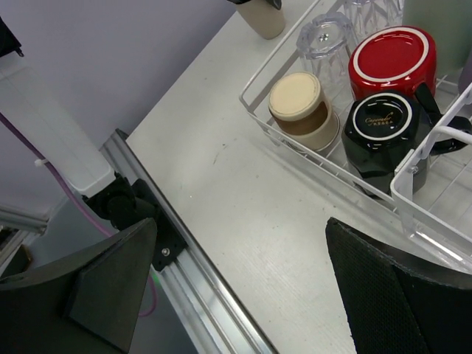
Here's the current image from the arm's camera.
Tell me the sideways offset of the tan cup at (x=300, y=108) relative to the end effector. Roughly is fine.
Maybe 66mm to the right.
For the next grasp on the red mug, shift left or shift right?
Right, no doubt.
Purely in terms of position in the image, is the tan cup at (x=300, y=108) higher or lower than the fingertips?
The tan cup at (x=300, y=108) is higher in the image.
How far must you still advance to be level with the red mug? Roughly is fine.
It's 197mm.
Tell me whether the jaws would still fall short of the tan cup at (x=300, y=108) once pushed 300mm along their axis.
no
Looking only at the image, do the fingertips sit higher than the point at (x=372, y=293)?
Yes.
